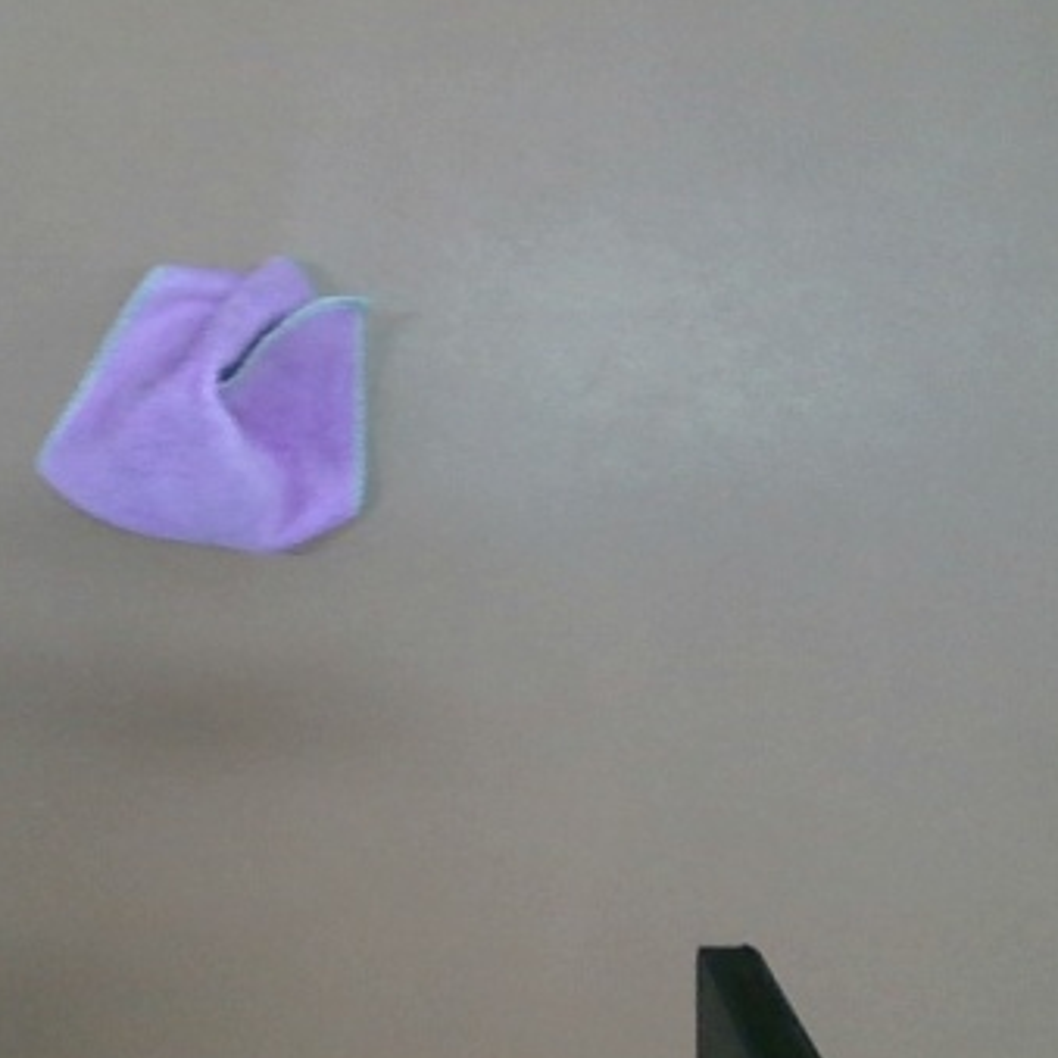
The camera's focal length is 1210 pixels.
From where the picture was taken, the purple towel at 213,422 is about 0.52 metres away.
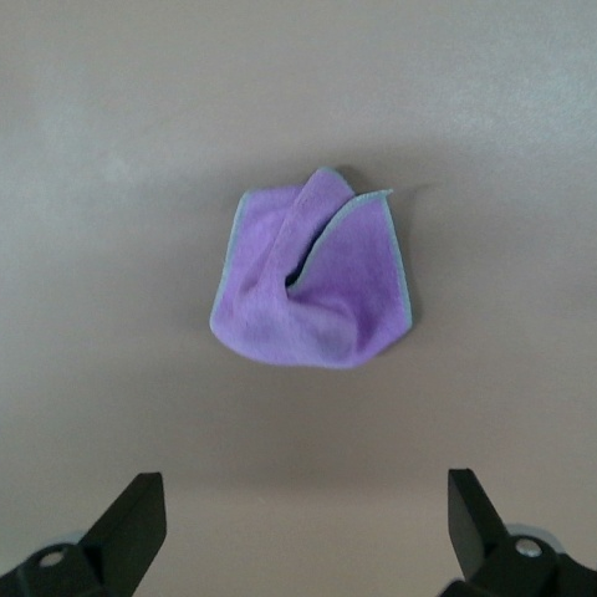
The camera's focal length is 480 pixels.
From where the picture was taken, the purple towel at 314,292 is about 0.32 metres away.
